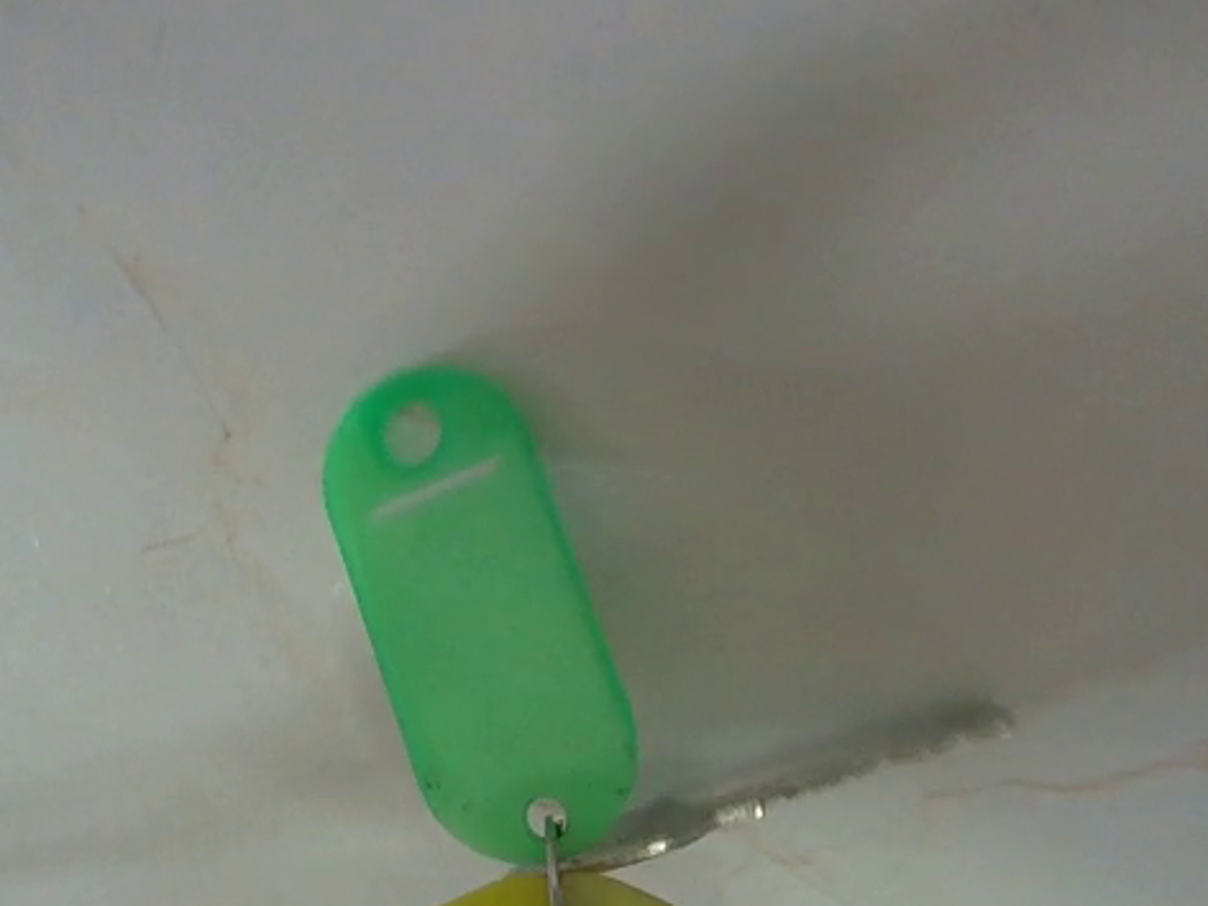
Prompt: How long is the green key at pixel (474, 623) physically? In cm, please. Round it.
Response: Estimated 4 cm.

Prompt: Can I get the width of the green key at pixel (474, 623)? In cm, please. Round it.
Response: Roughly 2 cm.

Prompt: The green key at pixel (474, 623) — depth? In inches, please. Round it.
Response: Maybe 4 in.

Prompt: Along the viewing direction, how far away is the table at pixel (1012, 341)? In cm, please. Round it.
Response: I'd estimate 9 cm.

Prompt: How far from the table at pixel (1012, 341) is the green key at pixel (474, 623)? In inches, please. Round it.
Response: 2 in

